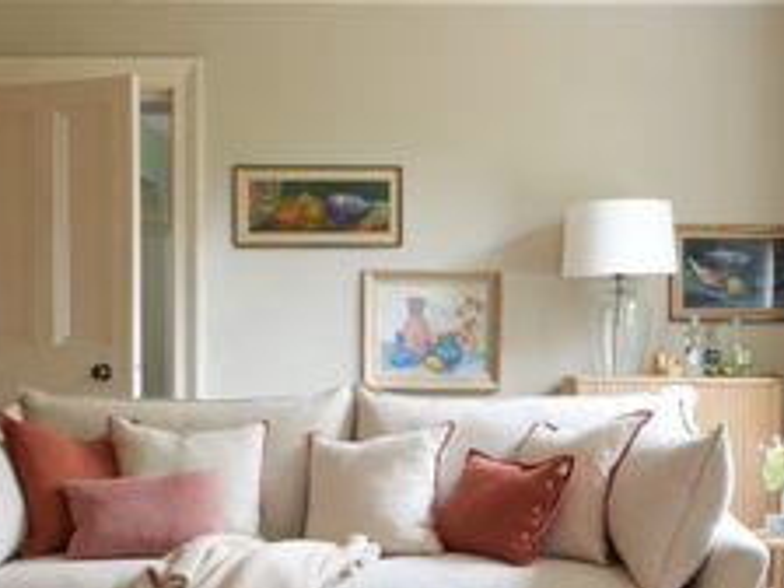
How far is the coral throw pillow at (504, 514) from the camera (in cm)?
349.2
